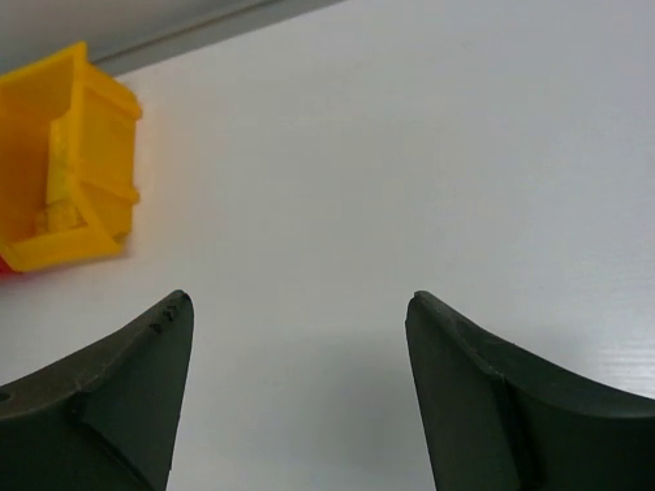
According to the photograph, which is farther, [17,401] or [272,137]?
[272,137]

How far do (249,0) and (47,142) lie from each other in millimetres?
249

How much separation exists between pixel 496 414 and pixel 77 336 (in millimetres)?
448

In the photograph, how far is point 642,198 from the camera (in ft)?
0.985

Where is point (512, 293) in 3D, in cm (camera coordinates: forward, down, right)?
(31.7, 2.9, 11.2)

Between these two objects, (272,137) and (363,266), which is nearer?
(363,266)

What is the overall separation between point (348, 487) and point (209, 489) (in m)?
0.106

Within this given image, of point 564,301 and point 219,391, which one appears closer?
point 564,301

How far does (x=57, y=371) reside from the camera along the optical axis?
8.8 cm

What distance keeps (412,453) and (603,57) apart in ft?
0.906

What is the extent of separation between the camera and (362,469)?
0.327 m

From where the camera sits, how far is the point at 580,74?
329 millimetres

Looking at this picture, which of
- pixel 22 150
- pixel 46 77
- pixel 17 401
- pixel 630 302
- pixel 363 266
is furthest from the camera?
pixel 22 150

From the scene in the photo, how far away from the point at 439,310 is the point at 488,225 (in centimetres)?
22.1

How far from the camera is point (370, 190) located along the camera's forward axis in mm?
370

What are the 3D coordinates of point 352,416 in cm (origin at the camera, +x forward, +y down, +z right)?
(33.8, 11.1, 1.6)

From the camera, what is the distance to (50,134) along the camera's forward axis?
50.7 cm

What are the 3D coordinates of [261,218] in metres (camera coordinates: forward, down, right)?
(0.402, -0.022, -0.053)

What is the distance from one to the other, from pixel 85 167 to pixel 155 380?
34.0 centimetres

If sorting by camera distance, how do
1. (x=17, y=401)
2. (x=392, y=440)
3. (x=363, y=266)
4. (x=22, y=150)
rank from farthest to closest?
(x=22, y=150) → (x=363, y=266) → (x=392, y=440) → (x=17, y=401)

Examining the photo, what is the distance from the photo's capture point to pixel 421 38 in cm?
38.2

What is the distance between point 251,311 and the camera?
0.386 meters

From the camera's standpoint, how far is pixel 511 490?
7.9cm
